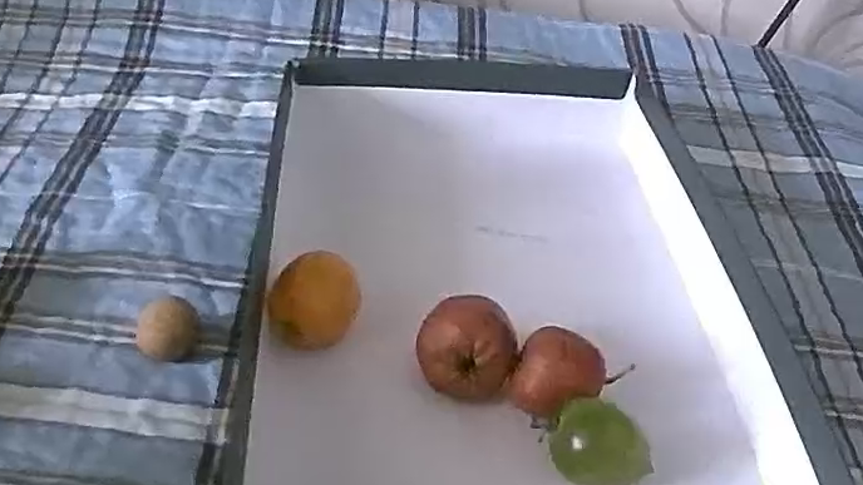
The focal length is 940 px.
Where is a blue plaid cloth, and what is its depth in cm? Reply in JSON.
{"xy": [35, 139], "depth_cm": 45.9}
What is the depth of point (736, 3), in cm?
64.2
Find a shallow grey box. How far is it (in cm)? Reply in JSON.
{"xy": [750, 290], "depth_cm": 31.6}
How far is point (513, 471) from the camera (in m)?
0.293
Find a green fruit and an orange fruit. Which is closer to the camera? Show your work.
Green fruit: pixel (600, 443), depth ≈ 27.2 cm
Orange fruit: pixel (314, 298), depth ≈ 32.2 cm
Depths: 27.2 < 32.2
Answer: green fruit
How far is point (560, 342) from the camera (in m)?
0.294
